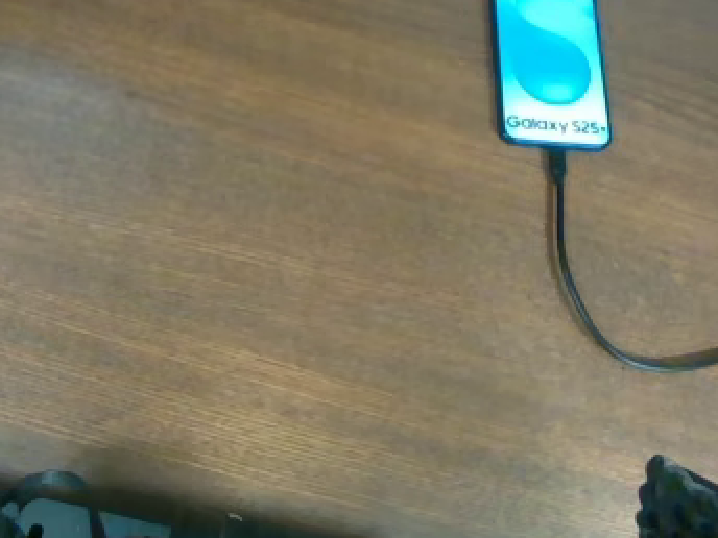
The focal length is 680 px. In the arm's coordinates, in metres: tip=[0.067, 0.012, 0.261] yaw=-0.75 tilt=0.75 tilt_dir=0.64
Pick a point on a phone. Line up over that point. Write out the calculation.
Phone: pixel (545, 21)
Going straight down, the gripper lands at: (236, 472)
Error right in the image ≈ 0.194 m
Error up in the image ≈ 0.295 m
Image right, in the arm's axes = (cos(yaw), sin(yaw)) = (cos(-0.75), sin(-0.75)) = (0.732, -0.682)
Image up, in the arm's axes = (-sin(yaw), cos(yaw)) = (0.682, 0.732)
Move = error right × image right + error up × image up = 0.194 × (0.732, -0.682) + 0.295 × (0.682, 0.732) = (0.343, 0.084) m
New position = tip + move = (0.067, 0.012) + (0.343, 0.084) = (0.410, 0.096) m
Distance to move = √(0.343² + 0.084²) = 0.353 m
Lined up already (within 0.02 m)? 0.353 ≥ 0.02, so no
